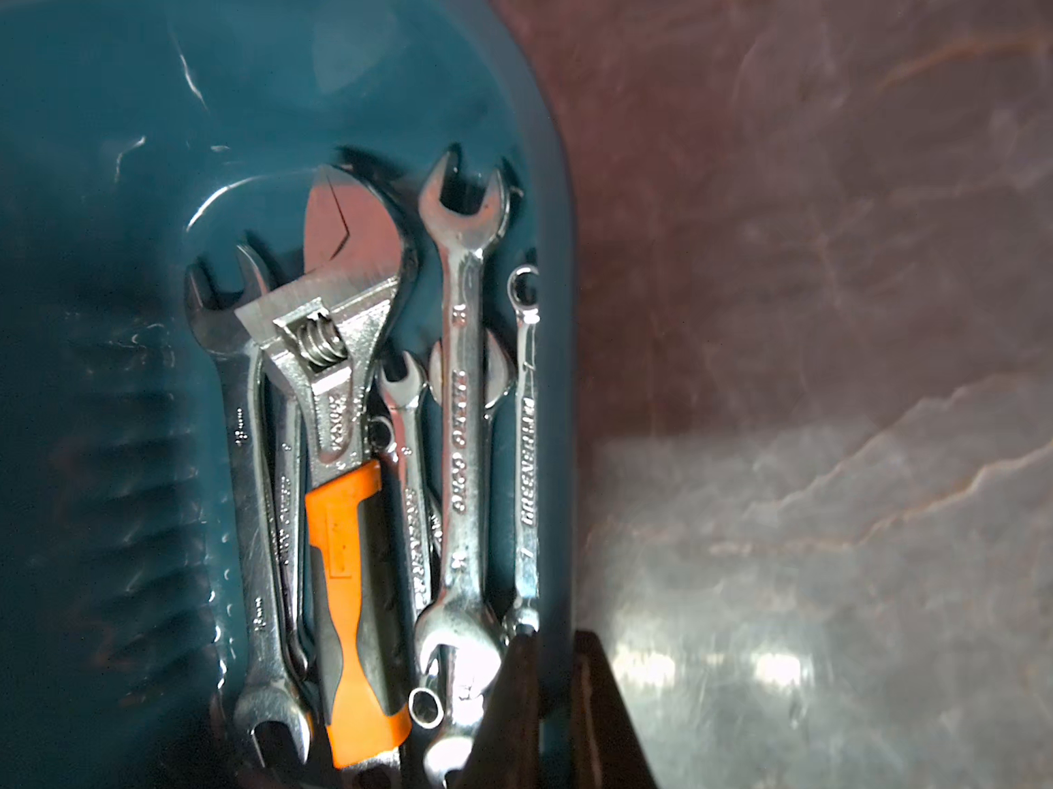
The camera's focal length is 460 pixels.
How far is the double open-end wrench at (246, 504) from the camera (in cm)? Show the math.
Real span ≈ 13.2 cm
Edges: (226, 310), (270, 720)
Span in pixels = √((270 - 226)² + (720 - 310)²) = 412 px
Depth = focal length × real span / span in pixels = 460 × 13.2 / 412 = 14.7 cm
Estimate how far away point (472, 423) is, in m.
0.135
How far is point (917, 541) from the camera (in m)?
0.124
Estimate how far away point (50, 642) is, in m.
0.133
